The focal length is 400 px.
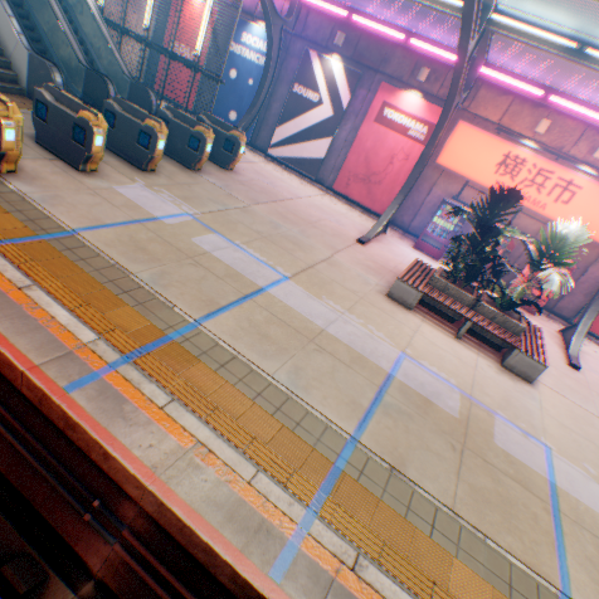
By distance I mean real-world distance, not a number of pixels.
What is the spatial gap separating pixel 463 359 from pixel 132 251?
755 centimetres

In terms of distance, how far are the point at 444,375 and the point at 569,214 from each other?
955 cm

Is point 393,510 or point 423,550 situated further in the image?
point 393,510

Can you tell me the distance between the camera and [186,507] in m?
3.91

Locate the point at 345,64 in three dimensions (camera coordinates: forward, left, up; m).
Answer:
(16.21, -1.73, 9.12)

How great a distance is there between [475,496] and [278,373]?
3.29m

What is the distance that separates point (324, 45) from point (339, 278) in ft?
36.8

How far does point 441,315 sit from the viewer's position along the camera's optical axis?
11.0 meters

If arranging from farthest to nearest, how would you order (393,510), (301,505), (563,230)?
(563,230)
(393,510)
(301,505)

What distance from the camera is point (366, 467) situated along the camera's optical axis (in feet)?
17.8

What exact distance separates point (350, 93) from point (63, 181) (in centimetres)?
1192

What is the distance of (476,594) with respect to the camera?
4.52 meters

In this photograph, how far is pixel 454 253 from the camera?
10.9 m

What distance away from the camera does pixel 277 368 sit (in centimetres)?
633

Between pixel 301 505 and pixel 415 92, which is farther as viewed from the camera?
pixel 415 92

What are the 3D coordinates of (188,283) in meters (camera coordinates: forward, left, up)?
(7.27, 2.06, 0.28)

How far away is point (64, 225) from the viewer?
284 inches

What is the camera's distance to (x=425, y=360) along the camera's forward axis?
8.65 m

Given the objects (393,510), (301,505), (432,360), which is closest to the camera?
(301,505)

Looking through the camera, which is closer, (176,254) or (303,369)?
(303,369)

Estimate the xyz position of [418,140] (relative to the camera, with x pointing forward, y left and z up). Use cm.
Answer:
(1580, -443, 598)

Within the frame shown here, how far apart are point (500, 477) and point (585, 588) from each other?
5.08 ft

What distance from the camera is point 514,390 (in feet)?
30.2
